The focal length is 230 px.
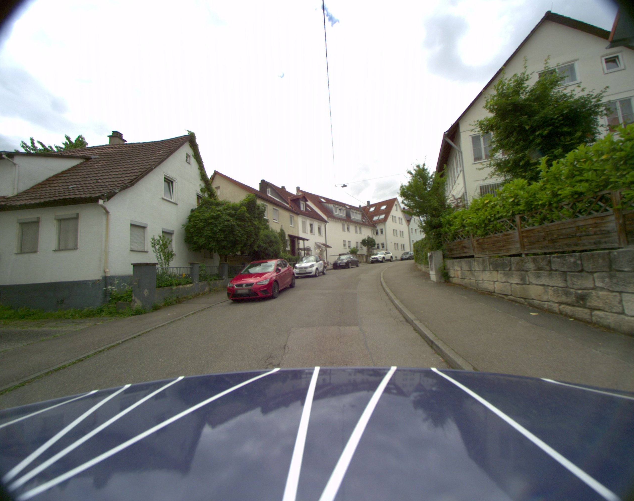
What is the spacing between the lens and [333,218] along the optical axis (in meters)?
34.2

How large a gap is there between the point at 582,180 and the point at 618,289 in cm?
190

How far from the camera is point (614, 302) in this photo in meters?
2.99

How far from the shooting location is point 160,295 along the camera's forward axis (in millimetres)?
8009

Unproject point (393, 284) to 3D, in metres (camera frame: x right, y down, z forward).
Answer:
(3.24, 1.44, 9.49)

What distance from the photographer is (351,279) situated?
13409 mm

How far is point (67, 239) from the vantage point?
7.90 m

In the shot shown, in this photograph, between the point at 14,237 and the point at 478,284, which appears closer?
the point at 478,284

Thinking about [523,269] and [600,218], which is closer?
[600,218]

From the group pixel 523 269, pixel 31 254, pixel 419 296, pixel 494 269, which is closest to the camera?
pixel 523 269

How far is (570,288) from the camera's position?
11.7 feet

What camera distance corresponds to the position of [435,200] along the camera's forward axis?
9.06 m

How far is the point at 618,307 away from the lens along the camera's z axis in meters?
2.95

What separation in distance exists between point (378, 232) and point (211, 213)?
3637cm

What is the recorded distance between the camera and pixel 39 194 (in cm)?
894

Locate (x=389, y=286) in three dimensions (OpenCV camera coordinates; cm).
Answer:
(303, 148, 936)

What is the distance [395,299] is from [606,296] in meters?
4.27

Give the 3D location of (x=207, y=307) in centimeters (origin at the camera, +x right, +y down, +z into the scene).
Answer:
(-399, 207, 827)

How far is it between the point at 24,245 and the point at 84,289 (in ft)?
10.4

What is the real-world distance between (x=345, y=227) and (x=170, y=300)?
31013 mm

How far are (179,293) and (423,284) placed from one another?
31.1 feet

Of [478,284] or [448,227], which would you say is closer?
[478,284]

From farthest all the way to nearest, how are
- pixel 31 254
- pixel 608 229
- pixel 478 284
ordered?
pixel 31 254 → pixel 478 284 → pixel 608 229
